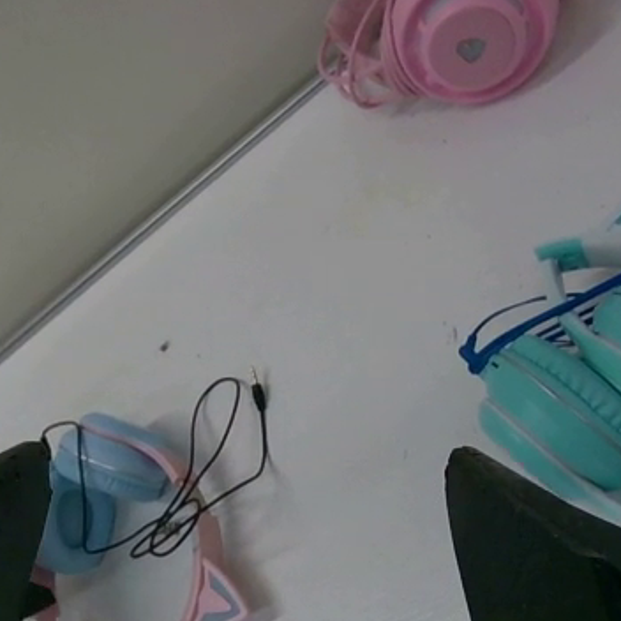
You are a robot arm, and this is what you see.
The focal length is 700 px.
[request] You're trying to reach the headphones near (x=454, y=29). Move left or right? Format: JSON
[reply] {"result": "right"}
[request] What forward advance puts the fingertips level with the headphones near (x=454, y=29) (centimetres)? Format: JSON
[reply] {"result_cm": 35.8}
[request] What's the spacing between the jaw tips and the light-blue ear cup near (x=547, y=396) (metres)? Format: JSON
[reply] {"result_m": 0.203}
